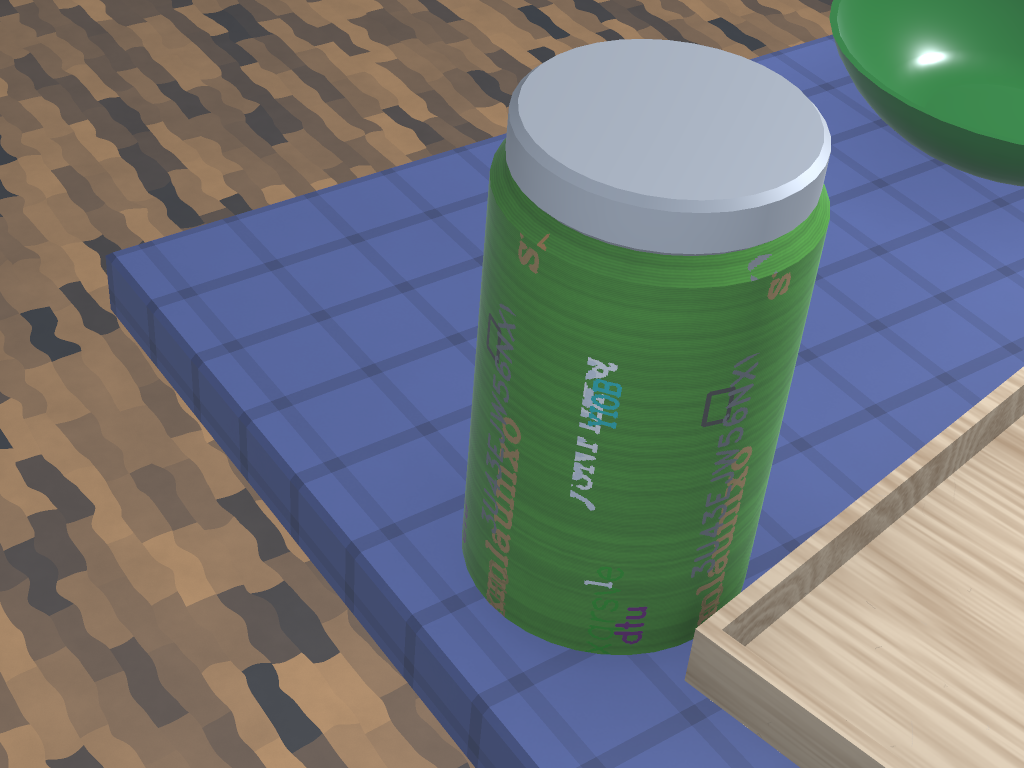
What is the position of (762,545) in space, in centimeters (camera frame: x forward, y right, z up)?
(49.9, 7.4, -4.8)

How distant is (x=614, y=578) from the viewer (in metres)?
0.435

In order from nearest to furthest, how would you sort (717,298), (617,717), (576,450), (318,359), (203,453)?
(717,298)
(576,450)
(617,717)
(318,359)
(203,453)

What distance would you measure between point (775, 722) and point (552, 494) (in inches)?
3.29

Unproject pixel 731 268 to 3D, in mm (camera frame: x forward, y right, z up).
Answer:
(377, 49, 26)

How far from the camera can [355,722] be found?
1326 mm

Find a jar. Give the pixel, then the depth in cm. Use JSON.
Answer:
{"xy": [637, 337], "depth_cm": 38.4}

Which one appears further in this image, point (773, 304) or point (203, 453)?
point (203, 453)

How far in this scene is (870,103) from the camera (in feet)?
2.145

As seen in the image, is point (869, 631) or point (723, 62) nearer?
point (723, 62)

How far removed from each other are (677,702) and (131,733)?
0.935 meters

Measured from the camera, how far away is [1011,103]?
70.6 centimetres

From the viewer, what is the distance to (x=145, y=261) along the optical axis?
584 mm

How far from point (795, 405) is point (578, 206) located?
0.199m

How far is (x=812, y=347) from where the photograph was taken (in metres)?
0.575

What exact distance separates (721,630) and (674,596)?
15mm

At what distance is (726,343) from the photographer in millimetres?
389

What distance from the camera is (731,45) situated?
222.9cm
